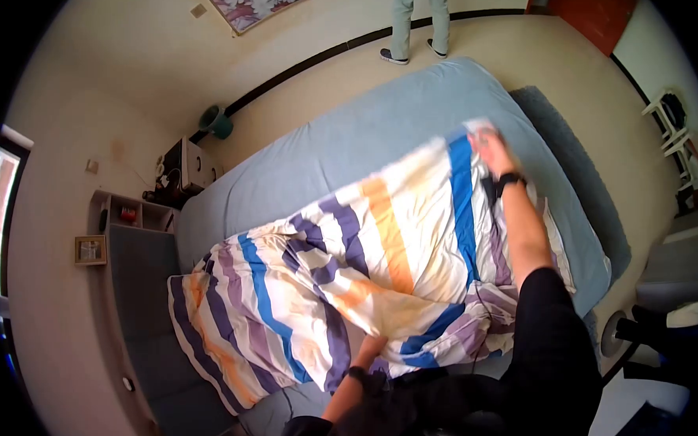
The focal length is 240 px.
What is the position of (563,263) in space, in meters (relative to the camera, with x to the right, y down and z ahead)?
(0.855, 0.171, 0.673)

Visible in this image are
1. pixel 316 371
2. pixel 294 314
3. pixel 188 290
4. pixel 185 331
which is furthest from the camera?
pixel 188 290

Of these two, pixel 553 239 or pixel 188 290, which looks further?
pixel 188 290

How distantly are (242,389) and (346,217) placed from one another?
0.877 meters

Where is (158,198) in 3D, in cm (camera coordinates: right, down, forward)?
(-123.7, -14.1, 120.9)

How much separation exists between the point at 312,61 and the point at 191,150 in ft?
3.907

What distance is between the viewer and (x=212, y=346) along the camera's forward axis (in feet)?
2.867

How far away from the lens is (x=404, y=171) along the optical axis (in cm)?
70.4

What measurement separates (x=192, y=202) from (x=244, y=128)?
95.9cm

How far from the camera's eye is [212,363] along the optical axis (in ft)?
2.771

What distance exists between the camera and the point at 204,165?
4.671 ft

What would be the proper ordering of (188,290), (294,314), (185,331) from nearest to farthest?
(294,314), (185,331), (188,290)

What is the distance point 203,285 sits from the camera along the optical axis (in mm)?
1000

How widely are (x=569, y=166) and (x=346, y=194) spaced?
178.3 cm

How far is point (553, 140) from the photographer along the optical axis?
1288mm

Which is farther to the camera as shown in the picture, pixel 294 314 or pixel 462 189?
pixel 294 314

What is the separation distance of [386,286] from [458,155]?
1.687 feet

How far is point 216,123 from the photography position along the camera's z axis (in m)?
1.604

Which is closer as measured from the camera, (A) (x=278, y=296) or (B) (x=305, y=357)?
(B) (x=305, y=357)

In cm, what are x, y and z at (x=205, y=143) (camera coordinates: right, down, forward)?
(-120.6, -63.5, 171.4)

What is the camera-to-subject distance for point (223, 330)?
0.868m

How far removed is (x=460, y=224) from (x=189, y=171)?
59.42 inches

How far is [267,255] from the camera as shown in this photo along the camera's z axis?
945mm
